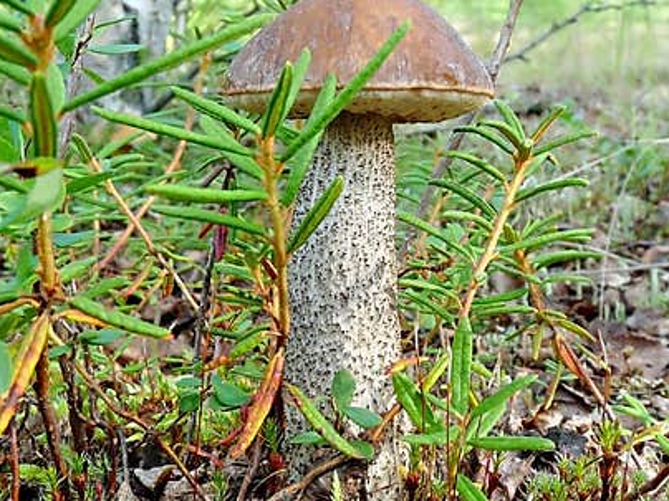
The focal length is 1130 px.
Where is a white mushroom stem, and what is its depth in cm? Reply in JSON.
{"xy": [346, 290], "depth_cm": 33.8}
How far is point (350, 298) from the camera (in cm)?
33.8
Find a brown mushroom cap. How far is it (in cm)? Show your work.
Pixel: (351, 45)
Endpoints: (242, 48), (487, 71)
Size in pixels = sqrt((487 - 242)^2 + (71 - 48)^2) = 246 px
Physical size ≈ 6.7 cm
Distance from the camera = focal length * physical size / size in pixels = 1130 * 6.7 / 246 = 30.8 cm
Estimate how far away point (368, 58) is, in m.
0.30
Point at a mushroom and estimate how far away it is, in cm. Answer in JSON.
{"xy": [366, 197], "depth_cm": 33.7}
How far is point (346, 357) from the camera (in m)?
0.34
